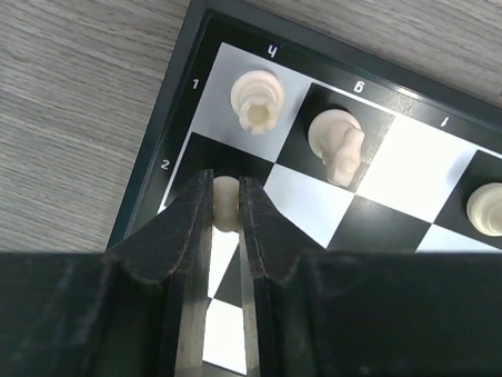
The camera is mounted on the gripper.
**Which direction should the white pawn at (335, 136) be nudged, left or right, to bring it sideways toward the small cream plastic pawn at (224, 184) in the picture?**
left

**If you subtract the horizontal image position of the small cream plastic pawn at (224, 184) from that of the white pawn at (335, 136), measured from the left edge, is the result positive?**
yes

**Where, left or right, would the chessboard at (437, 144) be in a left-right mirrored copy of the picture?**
left

